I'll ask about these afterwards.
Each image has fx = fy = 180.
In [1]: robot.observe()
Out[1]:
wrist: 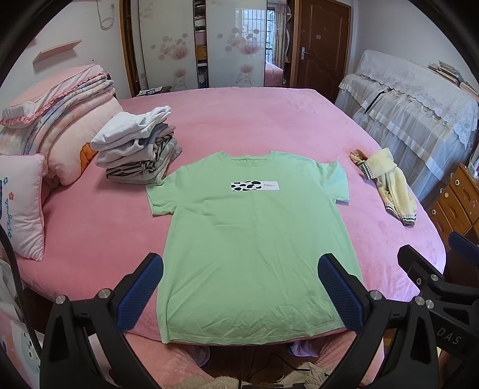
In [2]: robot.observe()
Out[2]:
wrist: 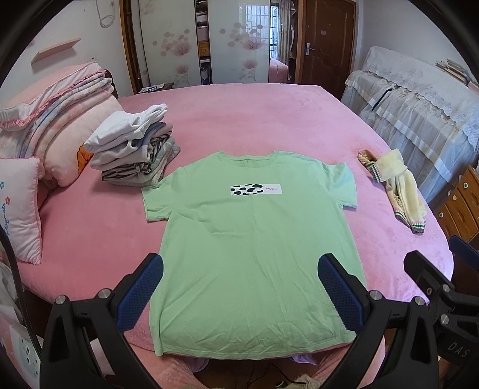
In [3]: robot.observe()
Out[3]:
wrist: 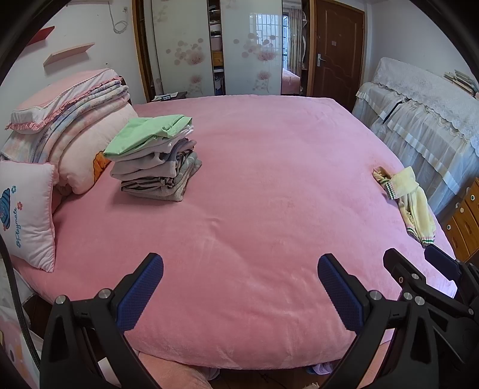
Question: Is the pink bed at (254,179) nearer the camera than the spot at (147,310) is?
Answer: no

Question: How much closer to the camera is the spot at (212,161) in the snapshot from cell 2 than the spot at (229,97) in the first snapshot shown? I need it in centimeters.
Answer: 59.2

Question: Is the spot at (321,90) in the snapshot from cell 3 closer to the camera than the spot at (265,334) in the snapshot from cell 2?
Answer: no

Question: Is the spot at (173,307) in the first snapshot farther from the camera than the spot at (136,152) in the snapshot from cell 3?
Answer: no

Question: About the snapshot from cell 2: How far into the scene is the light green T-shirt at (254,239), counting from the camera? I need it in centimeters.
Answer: 39.6

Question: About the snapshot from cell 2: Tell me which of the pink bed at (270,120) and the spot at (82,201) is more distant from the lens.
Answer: pink bed at (270,120)

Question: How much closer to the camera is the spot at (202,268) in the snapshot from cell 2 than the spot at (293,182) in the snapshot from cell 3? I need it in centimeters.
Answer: 22.1

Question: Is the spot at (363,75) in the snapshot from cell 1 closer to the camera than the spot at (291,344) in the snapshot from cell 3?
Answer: no

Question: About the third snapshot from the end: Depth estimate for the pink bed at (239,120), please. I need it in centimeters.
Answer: 86.4

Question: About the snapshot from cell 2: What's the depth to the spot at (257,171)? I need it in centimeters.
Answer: 53.4

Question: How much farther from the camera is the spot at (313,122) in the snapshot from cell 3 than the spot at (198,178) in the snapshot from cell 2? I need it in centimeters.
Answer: 41.4

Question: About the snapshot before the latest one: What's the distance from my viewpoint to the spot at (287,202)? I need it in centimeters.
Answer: 45.8

